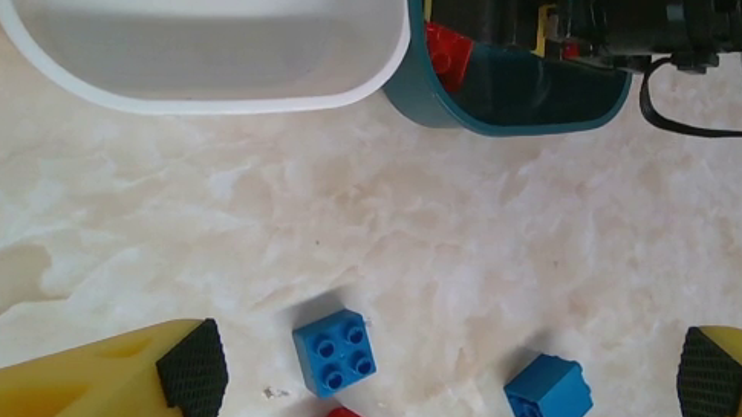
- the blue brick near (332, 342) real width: 3.5 cm
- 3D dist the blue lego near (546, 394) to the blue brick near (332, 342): 14.2 cm
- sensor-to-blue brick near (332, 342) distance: 29.0 cm
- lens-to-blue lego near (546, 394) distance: 35.4 cm
